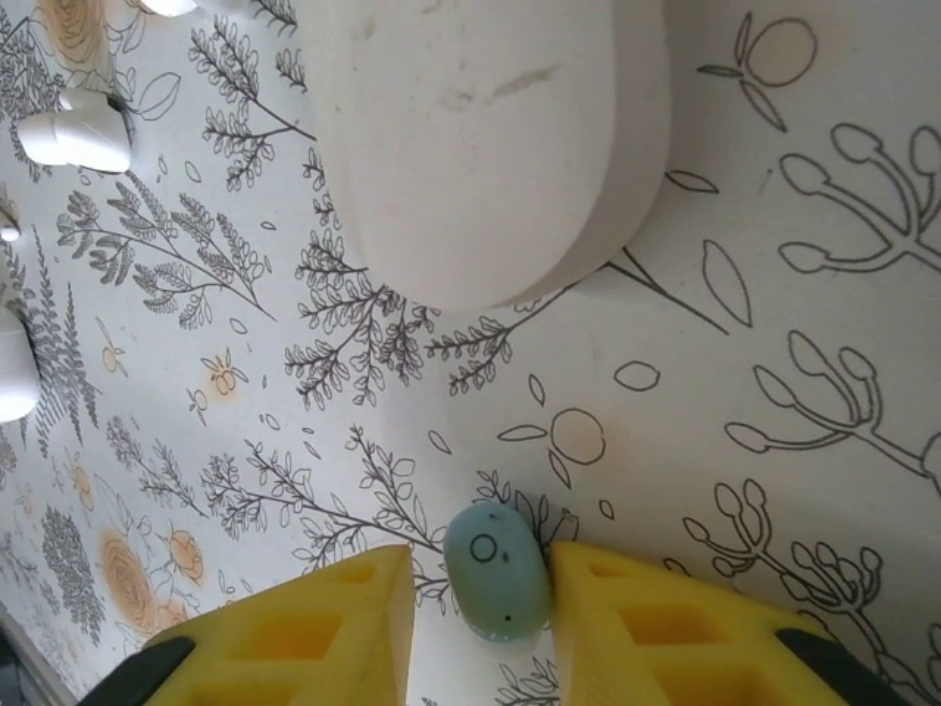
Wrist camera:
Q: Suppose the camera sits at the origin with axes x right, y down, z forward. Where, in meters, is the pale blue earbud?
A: (0.004, 0.034, 0.088)
